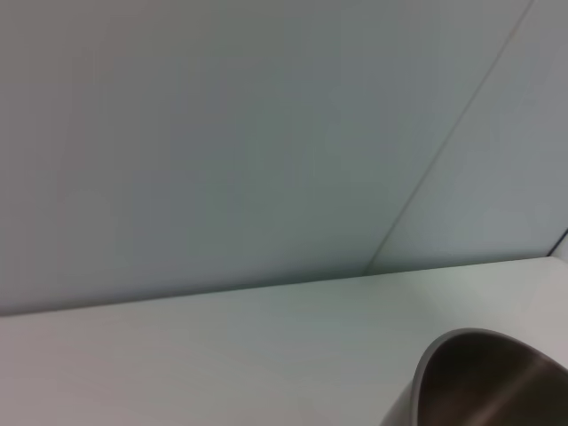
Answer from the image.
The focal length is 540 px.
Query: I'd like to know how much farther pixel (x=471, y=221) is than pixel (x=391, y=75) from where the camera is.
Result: about 219 mm
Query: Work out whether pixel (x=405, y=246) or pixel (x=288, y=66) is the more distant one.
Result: pixel (x=405, y=246)
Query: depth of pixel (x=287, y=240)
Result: about 485 mm
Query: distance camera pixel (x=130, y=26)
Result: about 299 mm
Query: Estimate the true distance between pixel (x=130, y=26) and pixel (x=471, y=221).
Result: about 477 mm
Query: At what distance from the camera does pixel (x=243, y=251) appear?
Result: about 464 mm
